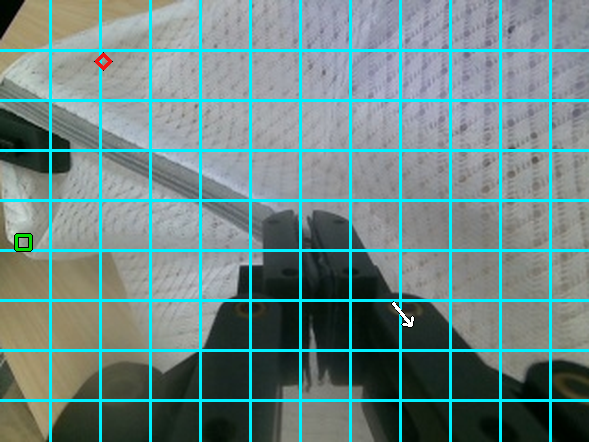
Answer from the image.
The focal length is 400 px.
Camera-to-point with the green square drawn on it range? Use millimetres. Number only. 167
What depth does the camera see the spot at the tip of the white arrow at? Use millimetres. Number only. 66
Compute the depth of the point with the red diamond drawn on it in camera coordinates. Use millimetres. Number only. 175
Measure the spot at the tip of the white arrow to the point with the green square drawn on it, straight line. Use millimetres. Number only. 171
